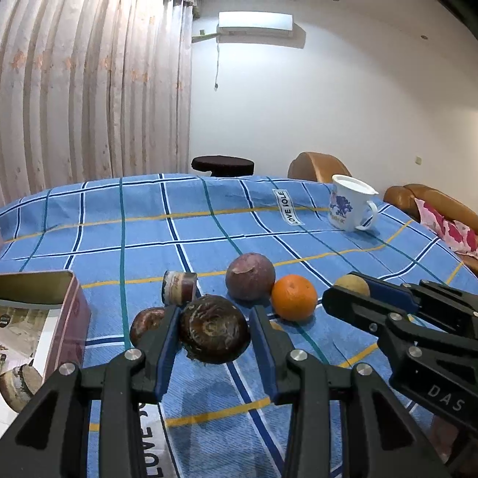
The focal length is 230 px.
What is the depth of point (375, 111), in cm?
167.9
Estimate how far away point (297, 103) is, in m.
1.93
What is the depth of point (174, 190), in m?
0.40
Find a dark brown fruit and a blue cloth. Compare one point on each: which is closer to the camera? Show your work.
Dark brown fruit: at (214, 332), depth ≈ 10.6 cm
Blue cloth: at (118, 233), depth ≈ 33.1 cm
Compare the depths: 10.6 < 33.1
Answer: dark brown fruit
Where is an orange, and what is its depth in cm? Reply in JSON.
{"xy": [293, 296], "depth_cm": 19.1}
